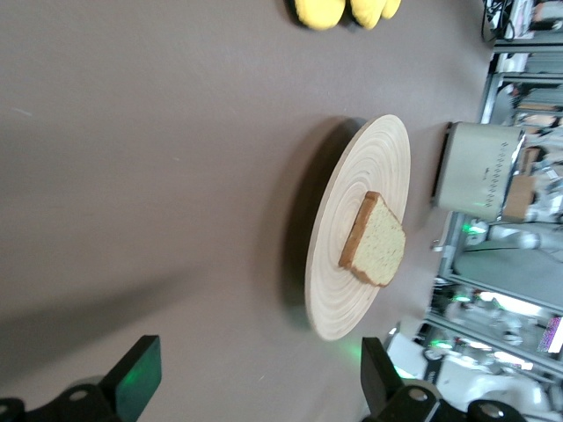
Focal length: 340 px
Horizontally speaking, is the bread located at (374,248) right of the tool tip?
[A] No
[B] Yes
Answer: [B] Yes
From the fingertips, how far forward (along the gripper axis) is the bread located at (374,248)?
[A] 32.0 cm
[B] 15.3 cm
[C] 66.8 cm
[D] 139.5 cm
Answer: [A] 32.0 cm
